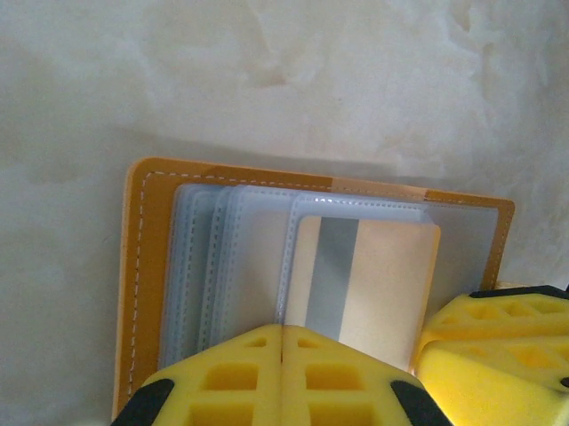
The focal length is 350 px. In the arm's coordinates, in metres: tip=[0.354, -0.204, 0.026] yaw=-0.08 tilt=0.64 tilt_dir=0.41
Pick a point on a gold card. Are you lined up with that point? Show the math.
Gold card: pixel (373, 275)
Going straight down, the gripper lands at: (257, 323)
Error right in the image ~ 0.032 m
Error up in the image ~ 0.014 m
Image right, in the arm's axes = (cos(yaw), sin(yaw)) = (cos(-0.08), sin(-0.08)) = (0.997, -0.080)
Image up, in the arm's axes = (-sin(yaw), cos(yaw)) = (0.080, 0.997)
Move = error right * image right + error up * image up = 0.032 * (0.997, -0.080) + 0.014 * (0.080, 0.997) = (0.033, 0.011) m
Goal = tip + move = (0.354, -0.204) + (0.033, 0.011) = (0.387, -0.193) m
Distance to move = sqrt(0.033**2 + 0.011**2) = 0.035 m
Lined up (within 0.02 m)? 0.035 >= 0.02, so no
